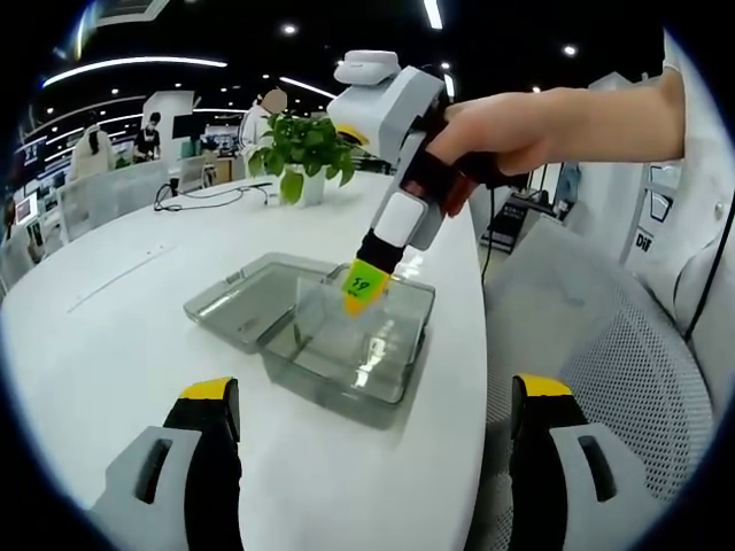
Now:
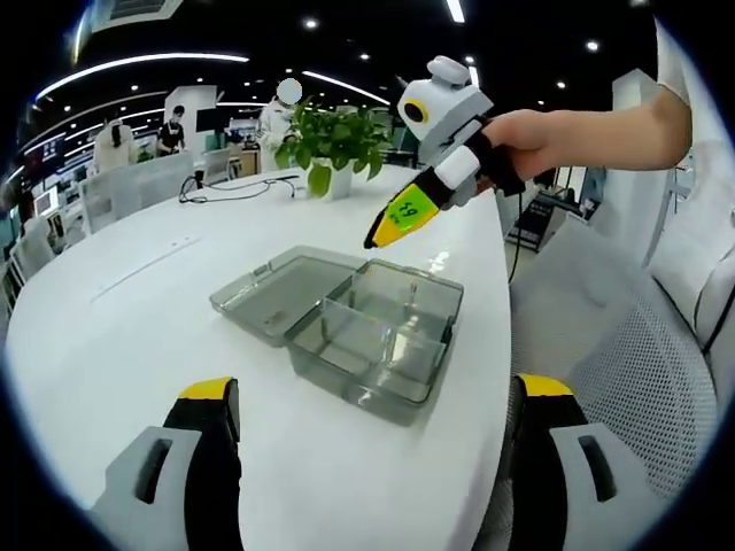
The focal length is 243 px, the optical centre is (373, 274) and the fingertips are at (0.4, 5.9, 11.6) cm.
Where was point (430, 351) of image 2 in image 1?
[403, 353]
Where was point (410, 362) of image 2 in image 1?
[384, 364]
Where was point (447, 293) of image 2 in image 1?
[419, 295]
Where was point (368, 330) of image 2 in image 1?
[340, 334]
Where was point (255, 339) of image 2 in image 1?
[229, 346]
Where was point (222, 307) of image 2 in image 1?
[195, 315]
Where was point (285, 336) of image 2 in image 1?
[257, 343]
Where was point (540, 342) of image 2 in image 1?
[515, 342]
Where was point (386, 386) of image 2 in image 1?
[361, 388]
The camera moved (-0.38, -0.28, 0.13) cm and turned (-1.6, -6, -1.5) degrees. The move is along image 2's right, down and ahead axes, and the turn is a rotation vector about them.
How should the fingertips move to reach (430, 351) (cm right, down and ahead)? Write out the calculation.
In image 1: (403, 353)
Lens distortion: small
Corrected for the turn = (403, 353) rotated by (1.6, 6, 1.5) degrees = (427, 348)
Shift in x = 427 − 430 = -3 px, too small to triangulate
Depth ≈ 17.9 cm
Right of the camera ≈ 4.4 cm
Down from the camera ≈ 6.1 cm
Offset = (right, down, depth) − fingertips = (4.4, 6.1, 17.9) − (0.4, 5.9, 11.6) = (4.0, 0.2, 6.3) cm
Between the fingers? no
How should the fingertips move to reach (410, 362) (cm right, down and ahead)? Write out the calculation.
In image 1: (384, 364)
Lens distortion: small
Corrected for the turn = (384, 364) rotated by (1.6, 6, 1.5) degrees = (407, 358)
Shift in y = 358 − 362 = -4 px, too small to triangulate
Depth ≈ 21.9 cm
Right of the camera ≈ 3.6 cm
Down from the camera ≈ 8.4 cm
Offset = (right, down, depth) − fingertips = (3.6, 8.4, 21.9) − (0.4, 5.9, 11.6) = (3.2, 2.5, 10.3) cm
Between the fingers? no
